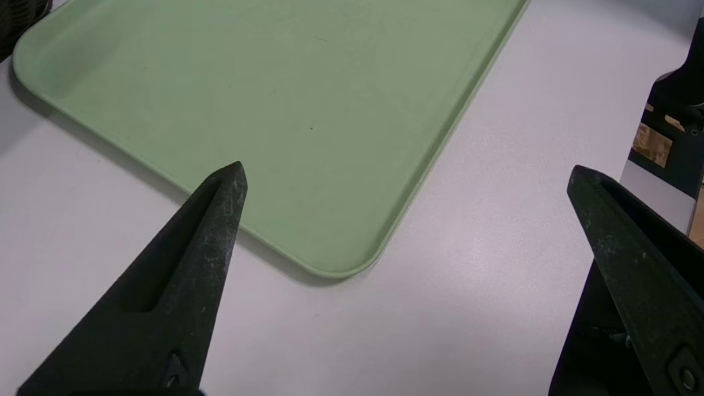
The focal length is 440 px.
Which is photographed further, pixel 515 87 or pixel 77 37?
pixel 515 87

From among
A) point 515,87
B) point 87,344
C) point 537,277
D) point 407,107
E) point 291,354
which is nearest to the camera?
point 87,344

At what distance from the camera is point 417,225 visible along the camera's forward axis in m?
0.301

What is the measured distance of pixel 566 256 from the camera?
12.29 inches

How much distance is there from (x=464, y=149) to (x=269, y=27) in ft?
0.580

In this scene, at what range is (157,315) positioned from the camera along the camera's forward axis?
7.5cm

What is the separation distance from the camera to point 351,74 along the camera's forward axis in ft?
1.094

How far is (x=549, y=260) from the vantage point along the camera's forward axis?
1.012ft

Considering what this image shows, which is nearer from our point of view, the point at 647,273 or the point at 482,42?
the point at 647,273

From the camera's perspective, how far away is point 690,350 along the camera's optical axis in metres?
0.073

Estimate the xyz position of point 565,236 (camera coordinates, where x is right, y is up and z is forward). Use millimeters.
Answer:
(161, -29, 318)

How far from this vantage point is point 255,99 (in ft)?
1.025

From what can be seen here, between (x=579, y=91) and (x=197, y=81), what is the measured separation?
31.7 centimetres

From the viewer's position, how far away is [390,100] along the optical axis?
1.086 feet

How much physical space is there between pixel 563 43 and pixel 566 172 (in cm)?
13.5

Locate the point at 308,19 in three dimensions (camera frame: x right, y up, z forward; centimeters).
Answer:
(-3.4, 14.2, 34.5)

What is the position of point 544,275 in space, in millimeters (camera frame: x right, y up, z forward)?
(138, -56, 303)

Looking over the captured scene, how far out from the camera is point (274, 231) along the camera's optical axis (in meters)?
0.281

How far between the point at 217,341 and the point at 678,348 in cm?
23.2

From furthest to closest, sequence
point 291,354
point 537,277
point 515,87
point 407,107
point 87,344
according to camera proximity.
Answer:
point 515,87 > point 407,107 > point 537,277 > point 291,354 > point 87,344

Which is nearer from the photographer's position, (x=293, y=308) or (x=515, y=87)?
(x=293, y=308)

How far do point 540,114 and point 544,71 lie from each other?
0.153 feet

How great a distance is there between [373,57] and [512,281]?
0.653 ft
